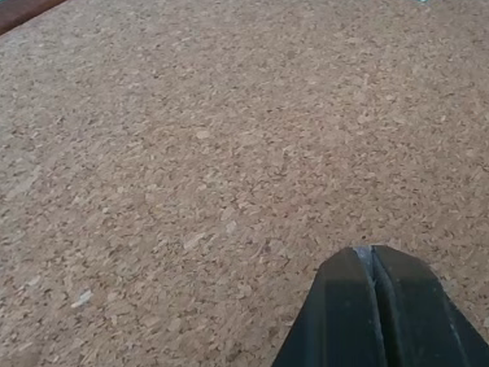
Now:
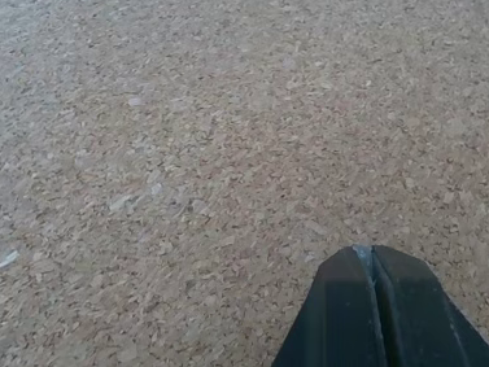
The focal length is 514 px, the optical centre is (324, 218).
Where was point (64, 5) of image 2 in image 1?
[127, 36]
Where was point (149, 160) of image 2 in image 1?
[222, 196]
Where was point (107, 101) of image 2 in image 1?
[175, 134]
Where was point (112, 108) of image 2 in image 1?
[180, 141]
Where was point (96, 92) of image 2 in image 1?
[164, 124]
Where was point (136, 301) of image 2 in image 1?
[217, 349]
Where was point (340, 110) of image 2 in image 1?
[416, 147]
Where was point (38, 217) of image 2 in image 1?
[110, 254]
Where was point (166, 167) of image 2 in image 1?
[240, 204]
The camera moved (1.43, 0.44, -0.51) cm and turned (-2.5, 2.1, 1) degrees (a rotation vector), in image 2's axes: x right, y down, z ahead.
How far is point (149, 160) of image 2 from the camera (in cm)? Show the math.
In image 1: (222, 196)
Lens distortion: small
With the camera's turn undone = (222, 196) rotated by (2.5, -2.1, -1) degrees = (201, 175)
Shift in x = 201 - 149 = 52 px
Pixels from centre = 201 - 324 = -123 px
Depth = (focal length × move right - pixels from centre × move ahead) / shift = (514 × 1.43 - (-123) × (-0.51)) / 52 = (735.02 - 62.73) / 52 = 672.29 / 52 = 12.9 cm
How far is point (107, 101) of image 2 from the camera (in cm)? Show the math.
In image 1: (175, 134)
Lens distortion: small
With the camera's turn undone = (175, 134) rotated by (2.5, -2.1, -1) degrees = (151, 113)
Shift in x = 151 - 107 = 44 px
Pixels from centre = 151 - 324 = -173 px
Depth = (focal length × move right - pixels from centre × move ahead) / shift = (514 × 1.43 - (-173) × (-0.51)) / 44 = (735.02 - 88.23) / 44 = 646.79 / 44 = 14.7 cm
